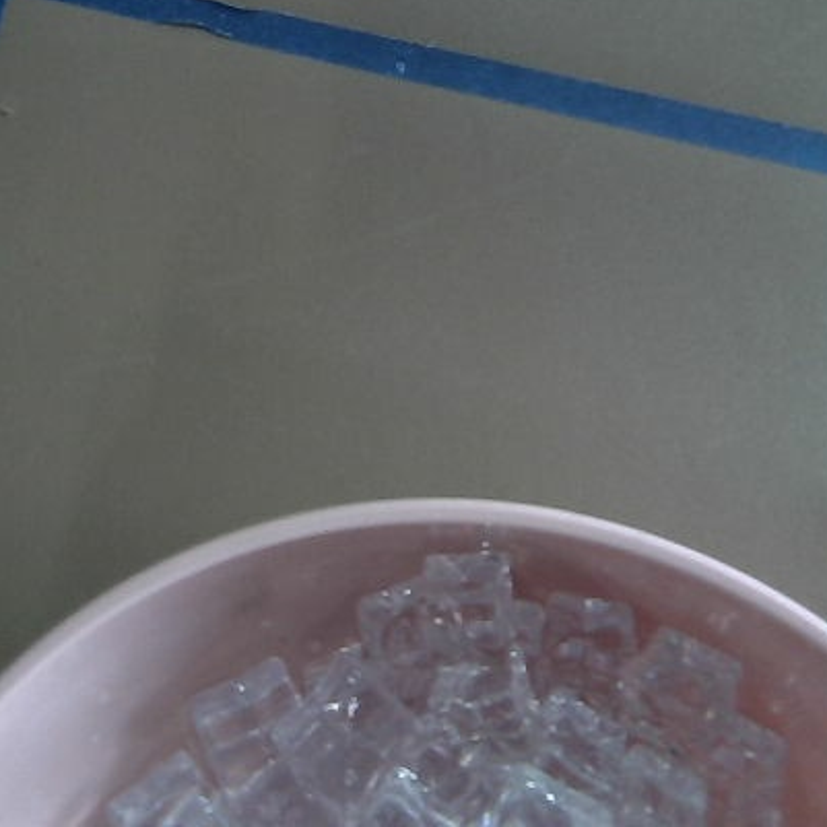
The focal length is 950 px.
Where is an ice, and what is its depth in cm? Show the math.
Location: (236, 714)
Opposite edges: (203, 746), (298, 699)
Apparent span = √((298 - 203)² + (746 - 699)²) = 106 px
True span ≈ 2.3 cm
Depth = focal length · true span / apparent span = 950 · 2.3 / 106 = 20.6 cm
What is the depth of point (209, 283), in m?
0.252
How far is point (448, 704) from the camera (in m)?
0.201
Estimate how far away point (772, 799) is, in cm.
19.7
